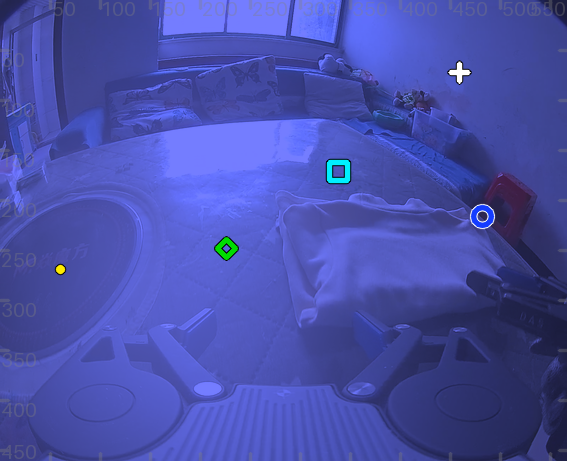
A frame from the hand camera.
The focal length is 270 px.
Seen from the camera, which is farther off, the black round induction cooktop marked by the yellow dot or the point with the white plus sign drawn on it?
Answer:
The point with the white plus sign drawn on it
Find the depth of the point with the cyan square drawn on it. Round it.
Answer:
40 cm
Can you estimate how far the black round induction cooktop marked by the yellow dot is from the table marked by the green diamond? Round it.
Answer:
19 cm
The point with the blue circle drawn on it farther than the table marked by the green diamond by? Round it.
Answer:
115 cm
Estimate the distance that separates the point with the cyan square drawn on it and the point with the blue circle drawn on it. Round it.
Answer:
157 cm
